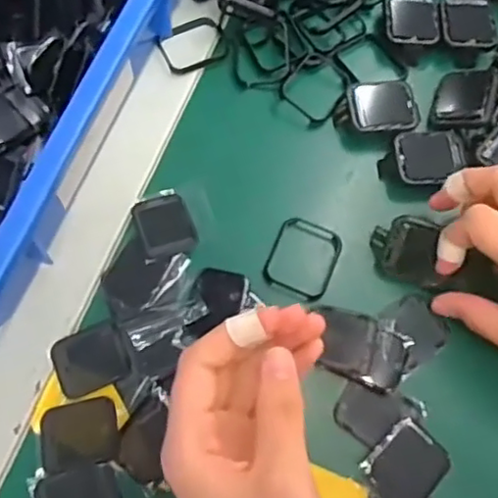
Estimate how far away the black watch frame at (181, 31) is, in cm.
42.5
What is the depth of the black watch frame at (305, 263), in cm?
35.9
